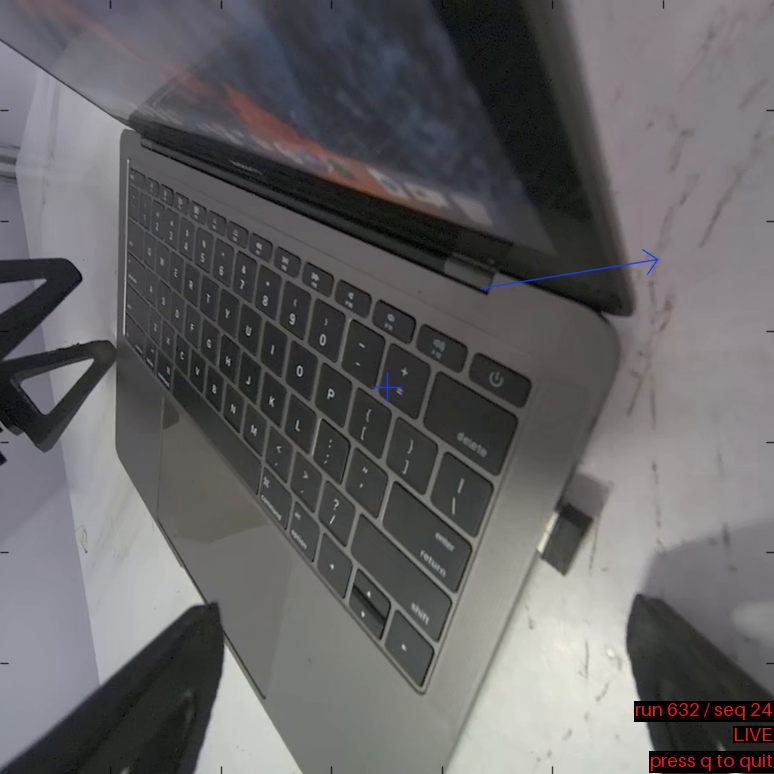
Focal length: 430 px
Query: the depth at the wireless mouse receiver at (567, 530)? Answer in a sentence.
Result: Seen from the camera, the wireless mouse receiver at (567, 530) lies at a depth of 11cm.
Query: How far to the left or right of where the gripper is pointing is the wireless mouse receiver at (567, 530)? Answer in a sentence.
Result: I need to move sideways to line up with the wireless mouse receiver at (567, 530), and the move is 4cm to the right.
